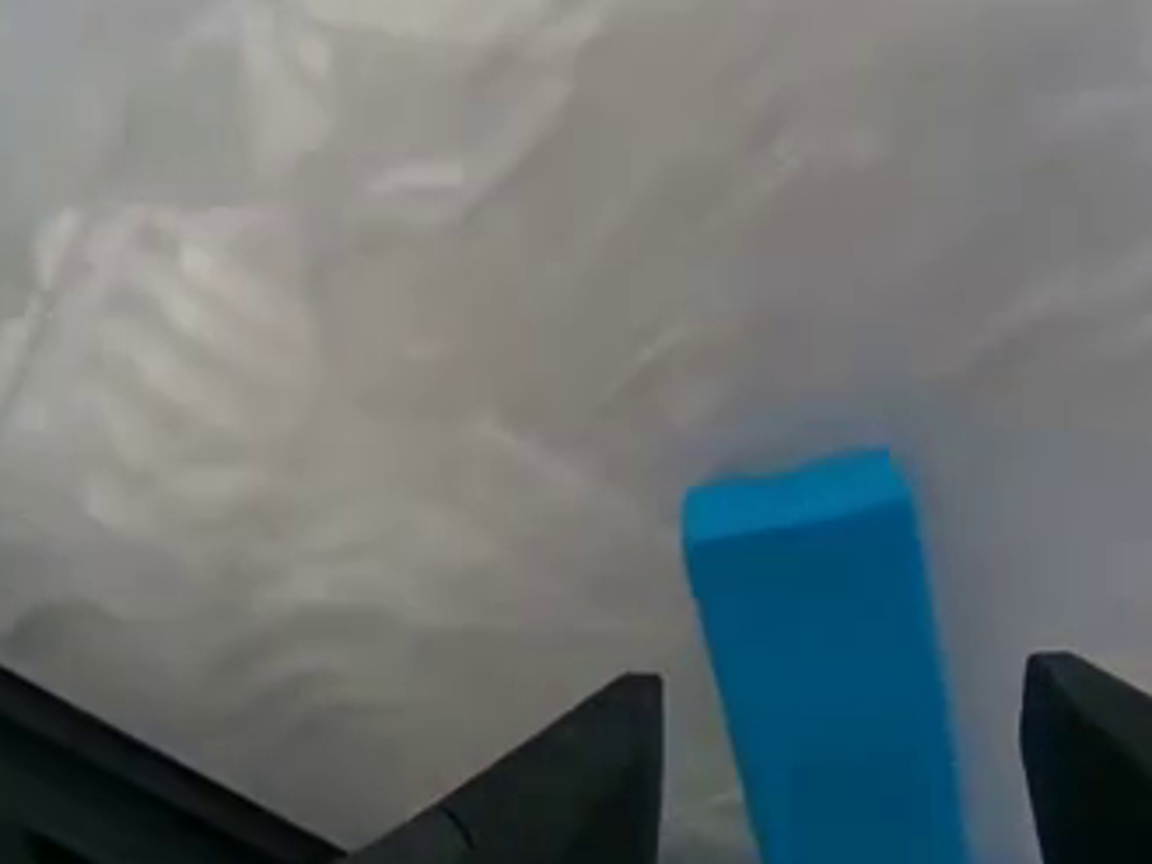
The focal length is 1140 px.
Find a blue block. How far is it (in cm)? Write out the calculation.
Pixel: (807, 571)
Edge pixels: (741, 766), (948, 729)
Size in pixels = √((948 - 741)² + (766 - 729)²) = 210 px
Actual size ≈ 2.2 cm
Depth = focal length · actual size / size in pixels = 1140 · 2.2 / 210 = 11.9 cm
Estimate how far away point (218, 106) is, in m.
0.111
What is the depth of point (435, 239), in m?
0.117
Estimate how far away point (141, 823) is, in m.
0.136
